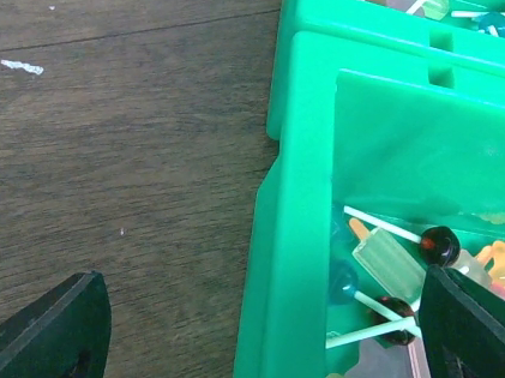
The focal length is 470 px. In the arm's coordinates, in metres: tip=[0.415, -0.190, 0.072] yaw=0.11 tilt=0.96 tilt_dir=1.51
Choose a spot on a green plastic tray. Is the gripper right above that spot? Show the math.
Green plastic tray: pixel (424, 141)
Going straight down, the gripper lands at: (265, 299)
Offset right in the picture ≈ 0.043 m
Offset up in the picture ≈ 0.041 m
Picture right, in the arm's axes = (cos(yaw), sin(yaw)) = (cos(0.11), sin(0.11)) = (0.994, 0.110)
Picture up, in the arm's axes = (-sin(yaw), cos(yaw)) = (-0.110, 0.994)
Move = offset right × picture right + offset up × picture up = 0.043 × (0.994, 0.110) + 0.041 × (-0.110, 0.994) = (0.038, 0.045) m
New position = tip + move = (0.415, -0.190) + (0.038, 0.045) = (0.453, -0.145) m
Length of the move = √(0.038² + 0.045²) = 0.059 m
Lined up (within 0.02 m)? 0.059 ≥ 0.02, so no
